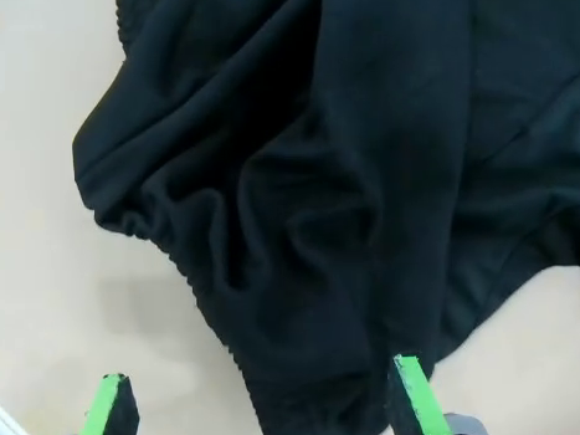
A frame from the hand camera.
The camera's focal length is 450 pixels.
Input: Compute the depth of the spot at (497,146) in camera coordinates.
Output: About 14.9 cm
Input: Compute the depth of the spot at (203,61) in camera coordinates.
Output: About 12.6 cm
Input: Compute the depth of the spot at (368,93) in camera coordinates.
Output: About 12.5 cm
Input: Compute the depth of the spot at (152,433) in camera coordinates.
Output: About 21.4 cm
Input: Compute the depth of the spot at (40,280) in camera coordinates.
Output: About 19.6 cm
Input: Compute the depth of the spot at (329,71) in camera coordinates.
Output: About 12.3 cm
